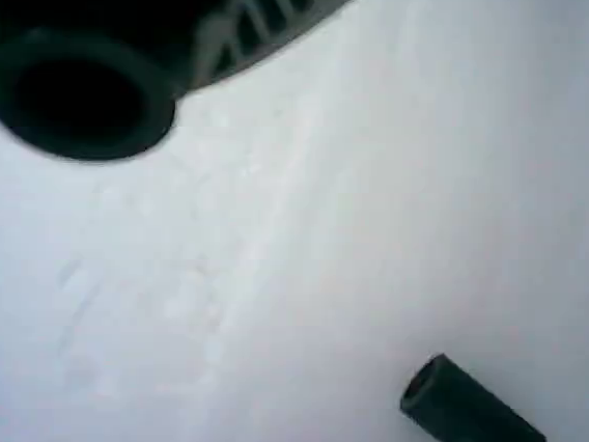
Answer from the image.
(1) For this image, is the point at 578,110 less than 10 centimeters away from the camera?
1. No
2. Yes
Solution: 1
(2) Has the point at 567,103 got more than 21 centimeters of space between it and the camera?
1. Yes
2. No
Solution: 1
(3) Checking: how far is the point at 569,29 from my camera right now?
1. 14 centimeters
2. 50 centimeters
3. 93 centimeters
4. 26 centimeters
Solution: 4
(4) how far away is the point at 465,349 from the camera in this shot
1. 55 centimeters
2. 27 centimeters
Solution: 2
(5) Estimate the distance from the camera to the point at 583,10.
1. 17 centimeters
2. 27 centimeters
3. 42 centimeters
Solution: 2
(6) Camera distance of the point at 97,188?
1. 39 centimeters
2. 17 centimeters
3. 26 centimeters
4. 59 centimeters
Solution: 3
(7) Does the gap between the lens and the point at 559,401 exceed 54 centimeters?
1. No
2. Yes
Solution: 1
